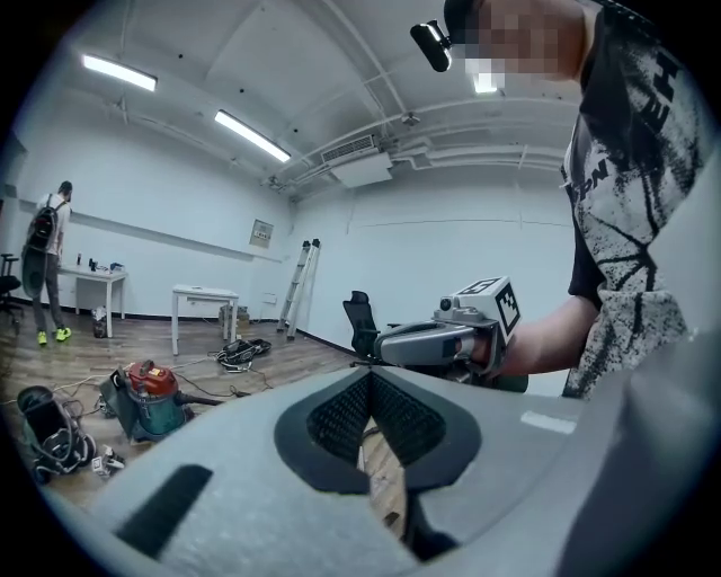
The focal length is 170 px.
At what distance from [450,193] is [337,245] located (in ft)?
6.672

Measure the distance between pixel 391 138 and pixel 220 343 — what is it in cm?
376.0

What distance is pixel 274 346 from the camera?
7.710 ft

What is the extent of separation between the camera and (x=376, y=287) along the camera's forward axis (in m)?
2.543

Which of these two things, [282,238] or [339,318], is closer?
[339,318]

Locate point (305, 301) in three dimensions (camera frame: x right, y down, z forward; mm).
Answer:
(-1210, 335, 3289)

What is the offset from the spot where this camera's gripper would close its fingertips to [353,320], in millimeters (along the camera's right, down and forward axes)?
(-179, 410, 2055)

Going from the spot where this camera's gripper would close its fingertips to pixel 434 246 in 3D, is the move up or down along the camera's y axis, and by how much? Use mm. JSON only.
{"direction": "up", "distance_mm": 573}

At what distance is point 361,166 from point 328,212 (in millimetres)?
1290

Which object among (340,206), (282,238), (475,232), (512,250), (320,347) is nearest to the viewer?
(512,250)

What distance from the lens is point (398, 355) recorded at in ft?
0.485

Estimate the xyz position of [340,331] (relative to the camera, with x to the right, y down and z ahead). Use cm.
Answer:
(-43.1, 79.3, 278.7)

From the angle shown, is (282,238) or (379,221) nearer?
(379,221)

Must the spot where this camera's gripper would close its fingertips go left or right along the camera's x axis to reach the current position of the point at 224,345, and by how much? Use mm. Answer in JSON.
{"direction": "left", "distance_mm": 1974}

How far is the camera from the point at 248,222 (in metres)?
2.933

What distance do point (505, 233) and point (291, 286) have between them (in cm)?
353.8

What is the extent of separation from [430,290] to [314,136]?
9.962ft

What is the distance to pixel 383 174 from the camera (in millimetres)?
2328

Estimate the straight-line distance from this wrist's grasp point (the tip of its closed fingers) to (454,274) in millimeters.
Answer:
2211

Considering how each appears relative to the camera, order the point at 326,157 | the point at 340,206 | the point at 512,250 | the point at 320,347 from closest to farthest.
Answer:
the point at 512,250 → the point at 326,157 → the point at 320,347 → the point at 340,206

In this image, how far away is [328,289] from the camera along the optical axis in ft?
9.927

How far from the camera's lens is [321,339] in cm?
296.8

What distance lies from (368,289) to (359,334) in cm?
77.4

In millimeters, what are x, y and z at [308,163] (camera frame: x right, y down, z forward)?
(-1080, -2238, 2684)

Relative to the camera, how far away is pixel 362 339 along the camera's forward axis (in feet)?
6.694

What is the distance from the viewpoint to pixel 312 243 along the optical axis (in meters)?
3.157

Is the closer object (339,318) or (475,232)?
(475,232)
